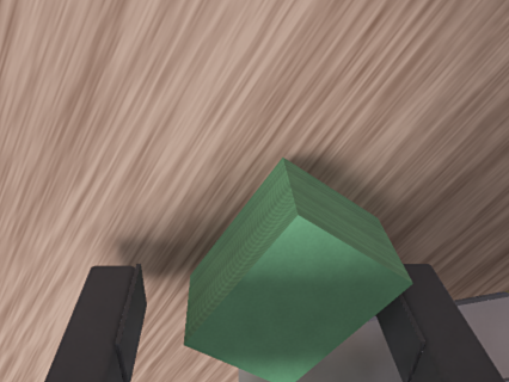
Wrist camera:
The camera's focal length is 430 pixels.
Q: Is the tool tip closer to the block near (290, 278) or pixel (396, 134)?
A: block near (290, 278)
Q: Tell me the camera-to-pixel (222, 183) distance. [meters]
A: 0.120
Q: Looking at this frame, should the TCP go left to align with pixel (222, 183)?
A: Yes.
